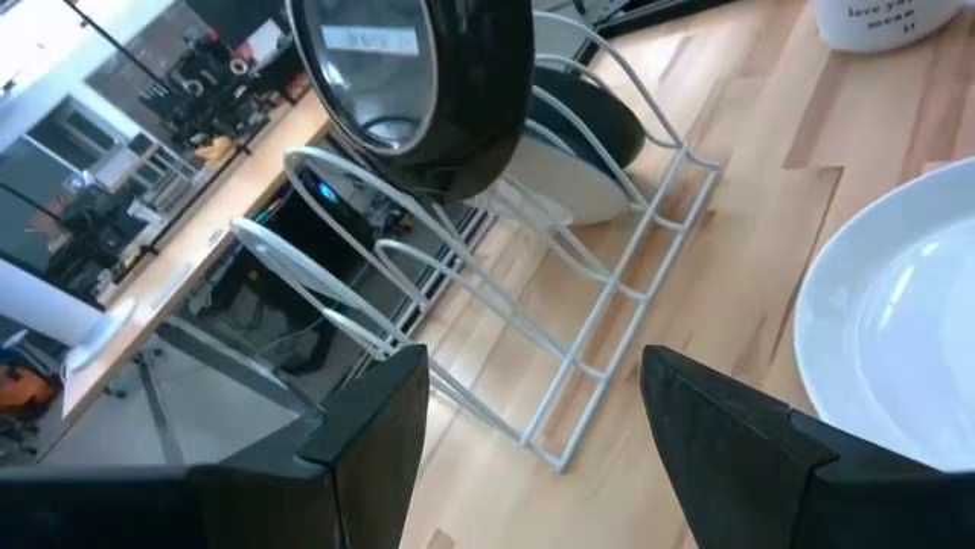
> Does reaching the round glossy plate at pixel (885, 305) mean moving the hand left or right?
It's right for the round glossy plate at pixel (885, 305).
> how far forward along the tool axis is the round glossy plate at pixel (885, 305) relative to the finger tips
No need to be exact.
It's 6 inches.
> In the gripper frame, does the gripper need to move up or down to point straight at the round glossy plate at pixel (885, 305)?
For pointing at the round glossy plate at pixel (885, 305), the required vertical shift in the gripper's own frame is down.
